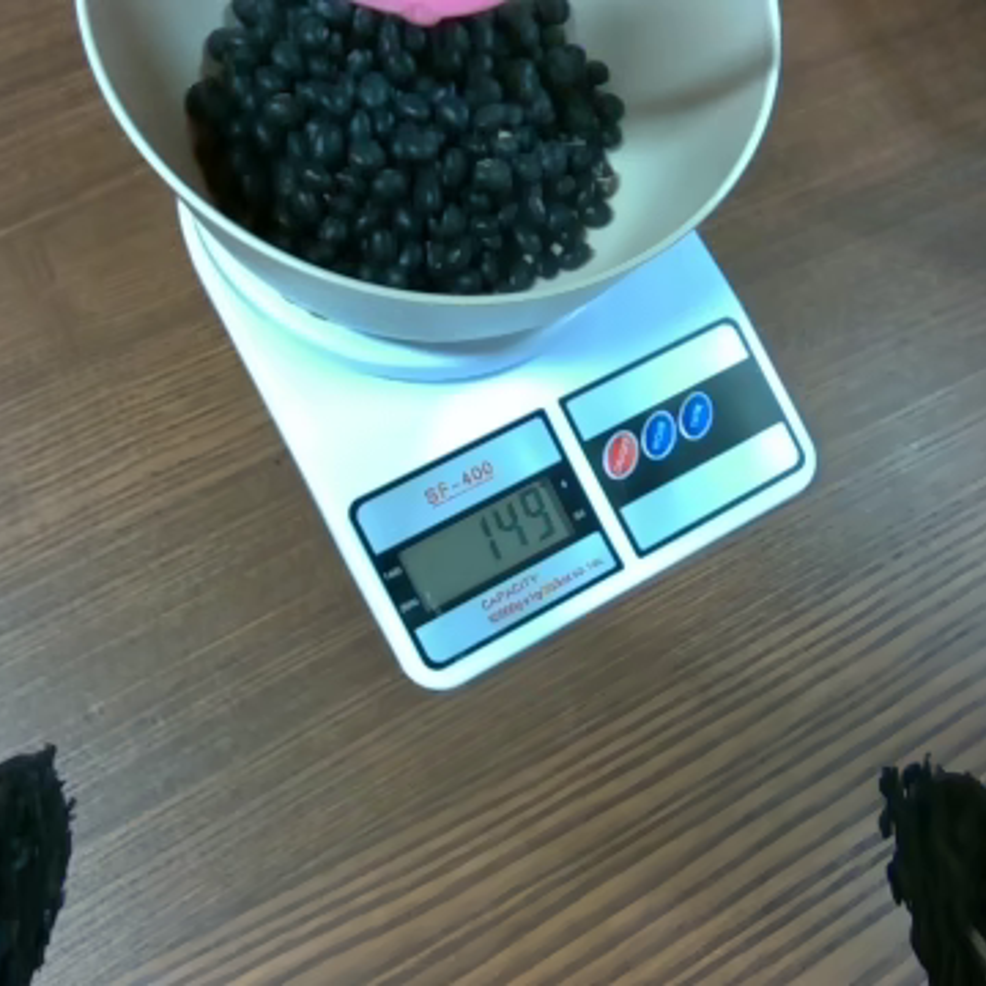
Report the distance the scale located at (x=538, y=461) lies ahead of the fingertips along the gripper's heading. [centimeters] 18.0 cm.
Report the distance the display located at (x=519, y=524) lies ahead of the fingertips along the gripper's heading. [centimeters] 16.9 cm.
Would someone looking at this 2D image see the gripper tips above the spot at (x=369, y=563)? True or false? False.
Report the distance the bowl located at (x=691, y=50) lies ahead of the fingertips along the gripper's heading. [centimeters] 21.4 cm.
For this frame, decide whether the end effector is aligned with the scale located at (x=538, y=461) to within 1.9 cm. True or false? False.
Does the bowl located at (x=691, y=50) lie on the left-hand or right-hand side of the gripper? Right.
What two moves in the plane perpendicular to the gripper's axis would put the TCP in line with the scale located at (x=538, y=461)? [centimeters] 1.1 cm right, then 3.9 cm down.
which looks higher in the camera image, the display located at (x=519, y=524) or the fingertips The display located at (x=519, y=524).
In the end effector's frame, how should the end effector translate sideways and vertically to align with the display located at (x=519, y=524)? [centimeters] 0.5 cm right, then 5.5 cm down.
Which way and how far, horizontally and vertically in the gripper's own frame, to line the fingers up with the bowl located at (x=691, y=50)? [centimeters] 5.4 cm right, then 7.5 cm up.
